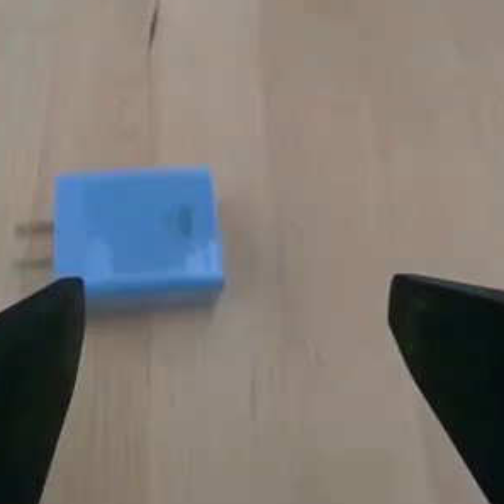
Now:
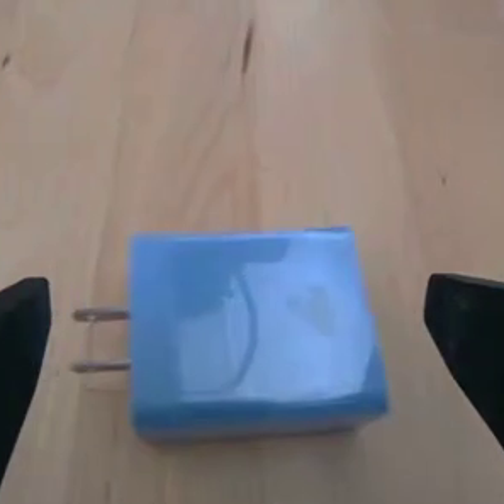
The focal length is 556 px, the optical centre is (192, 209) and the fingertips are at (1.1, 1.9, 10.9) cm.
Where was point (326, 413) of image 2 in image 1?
[184, 288]
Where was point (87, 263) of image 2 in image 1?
[25, 192]
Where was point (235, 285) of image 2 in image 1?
[129, 209]
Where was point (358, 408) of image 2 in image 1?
[206, 283]
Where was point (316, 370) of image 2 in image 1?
[178, 261]
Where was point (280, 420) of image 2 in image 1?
[155, 294]
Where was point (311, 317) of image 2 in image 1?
[178, 227]
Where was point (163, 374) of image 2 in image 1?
[77, 265]
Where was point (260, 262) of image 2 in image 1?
[147, 192]
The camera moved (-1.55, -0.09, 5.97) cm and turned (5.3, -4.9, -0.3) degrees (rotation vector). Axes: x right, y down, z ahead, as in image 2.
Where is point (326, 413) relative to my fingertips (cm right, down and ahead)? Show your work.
In image 1: (184, 288)
Lens distortion: small
With the camera's turn undone = (184, 288) rotated by (-5.3, 4.9, 0.3) degrees = (231, 342)
Shift in x = 231 - 326 = -95 px
Pixels from centre = 231 - 192 = 39 px
Depth = (focal length × move right - pixels from centre × move ahead) / shift = (556 × (-1.55) - 39 × 5.97) / (-95) = (-861.8 - 232.83) / (-95) = -1094.63 / (-95) = 11.5 cm
Right of the camera = (x - centre x) × depth / focal length = (326 - 192) × 11.5 / 556 = 2.8 cm
Down from the camera = (y - centre y) × depth / focal length = (413 - 209) × 11.5 / 556 = 4.2 cm
Offset = (right, down, depth) - fingertips = (2.8, 4.2, 11.5) - (1.1, 1.9, 10.9) = (1.7, 2.3, 0.6) cm
Between the fingers? no
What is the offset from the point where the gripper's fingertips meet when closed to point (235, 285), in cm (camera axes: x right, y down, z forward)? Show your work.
In image 1: (129, 209)
Lens distortion: small
With the camera's turn undone = (129, 209) rotated by (-5.3, 4.9, 0.3) degrees = (177, 260)
Shift in x = 177 - 235 = -58 px
Pixels from centre = 177 - 192 = -15 px
Depth = (focal length × move right - pixels from centre × move ahead) / shift = (556 × (-1.55) - (-15) × 5.97) / (-58) = (-861.8 - (-89.55)) / (-58) = -772.25 / (-58) = 13.3 cm
Right of the camera = (x - centre x) × depth / focal length = (235 - 192) × 13.3 / 556 = 1.0 cm
Down from the camera = (y - centre y) × depth / focal length = (285 - 209) × 13.3 / 556 = 1.8 cm
Offset = (right, down, depth) - fingertips = (1.0, 1.8, 13.3) - (1.1, 1.9, 10.9) = (-0.1, -0.1, 2.4) cm
Between the fingers? no
